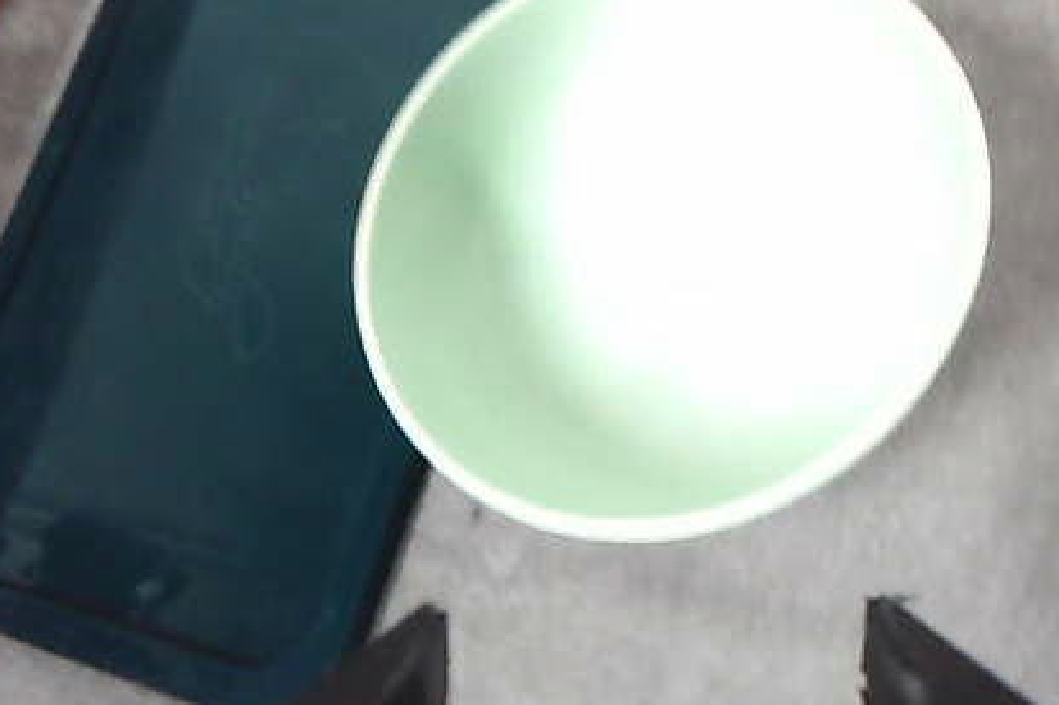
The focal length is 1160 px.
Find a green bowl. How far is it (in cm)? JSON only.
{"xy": [670, 234], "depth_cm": 30.3}
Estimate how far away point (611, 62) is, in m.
0.295
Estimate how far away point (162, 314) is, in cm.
33.6
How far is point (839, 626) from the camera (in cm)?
25.9
